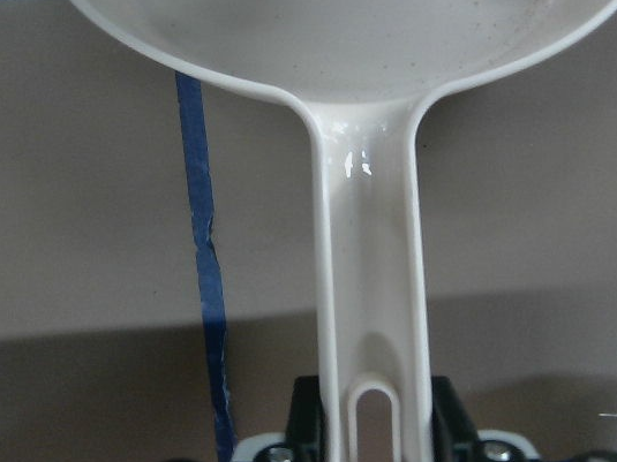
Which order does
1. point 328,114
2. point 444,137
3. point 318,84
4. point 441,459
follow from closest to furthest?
point 441,459, point 328,114, point 318,84, point 444,137

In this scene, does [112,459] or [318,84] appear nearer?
[318,84]

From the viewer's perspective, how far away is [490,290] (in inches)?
9.36

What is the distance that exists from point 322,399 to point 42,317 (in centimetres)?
16.2

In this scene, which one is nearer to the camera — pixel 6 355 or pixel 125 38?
pixel 125 38

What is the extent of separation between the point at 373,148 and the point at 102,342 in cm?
16.0

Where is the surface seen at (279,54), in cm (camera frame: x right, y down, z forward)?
(-1.1, -7.0, 21.1)

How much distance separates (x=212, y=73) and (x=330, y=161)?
1.88 inches

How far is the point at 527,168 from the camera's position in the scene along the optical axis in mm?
232

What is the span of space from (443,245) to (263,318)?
87mm

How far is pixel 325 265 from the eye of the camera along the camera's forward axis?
6.11 inches

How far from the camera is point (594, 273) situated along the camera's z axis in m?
0.235

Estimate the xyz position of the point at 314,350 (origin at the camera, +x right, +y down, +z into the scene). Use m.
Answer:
(0.003, 0.054, 0.243)

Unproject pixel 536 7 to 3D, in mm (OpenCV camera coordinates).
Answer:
(88, -86, 201)

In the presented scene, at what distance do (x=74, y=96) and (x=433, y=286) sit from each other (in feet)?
0.586

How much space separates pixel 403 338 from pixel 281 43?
0.418ft

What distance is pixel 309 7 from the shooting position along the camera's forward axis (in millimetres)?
215

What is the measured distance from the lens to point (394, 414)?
0.150 m

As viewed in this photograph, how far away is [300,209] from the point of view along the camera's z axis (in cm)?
23.7

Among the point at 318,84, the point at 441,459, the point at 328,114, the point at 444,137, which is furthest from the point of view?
the point at 444,137

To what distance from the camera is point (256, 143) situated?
23.5cm

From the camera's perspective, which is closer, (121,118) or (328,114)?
(328,114)

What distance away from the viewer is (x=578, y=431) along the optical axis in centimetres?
24.2
